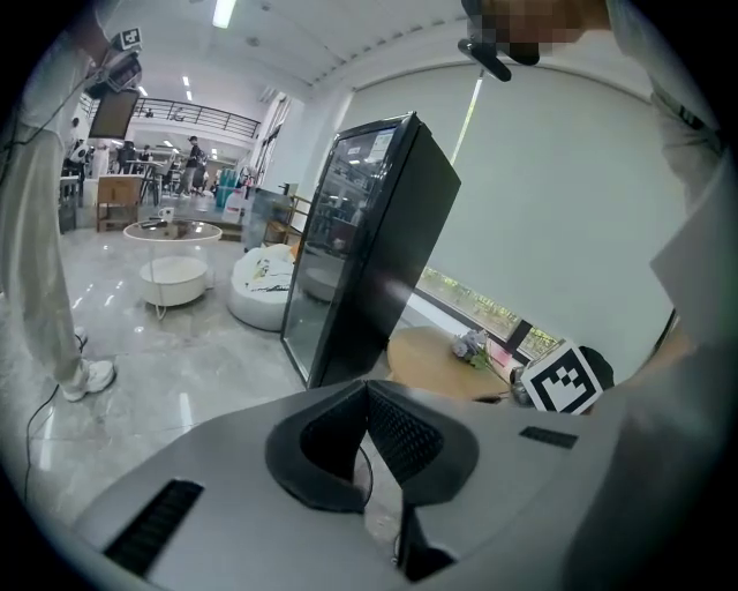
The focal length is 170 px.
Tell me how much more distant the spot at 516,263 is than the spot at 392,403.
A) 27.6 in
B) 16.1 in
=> A
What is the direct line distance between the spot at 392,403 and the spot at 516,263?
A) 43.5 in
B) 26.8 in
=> A
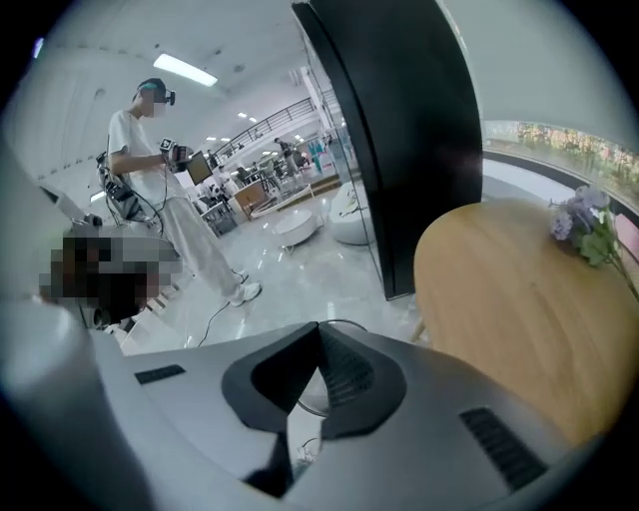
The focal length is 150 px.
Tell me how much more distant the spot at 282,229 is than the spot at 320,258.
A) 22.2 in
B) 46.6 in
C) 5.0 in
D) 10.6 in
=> D
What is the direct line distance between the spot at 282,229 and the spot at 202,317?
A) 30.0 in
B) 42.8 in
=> B
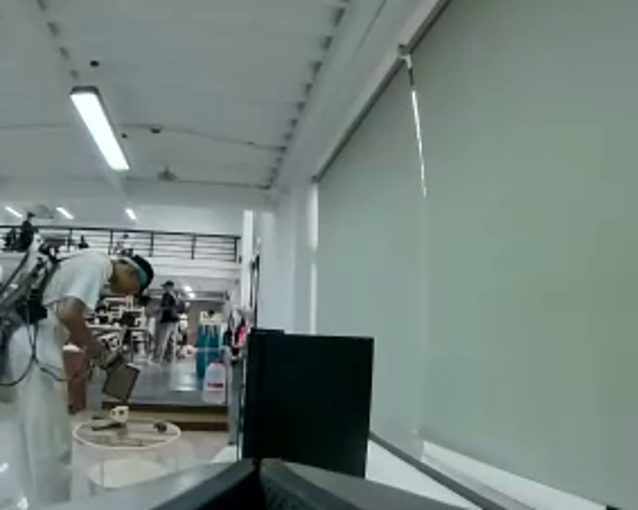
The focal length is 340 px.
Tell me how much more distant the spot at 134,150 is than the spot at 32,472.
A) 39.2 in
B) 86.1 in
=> B
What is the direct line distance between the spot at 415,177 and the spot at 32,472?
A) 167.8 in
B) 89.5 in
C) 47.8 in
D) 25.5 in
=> B
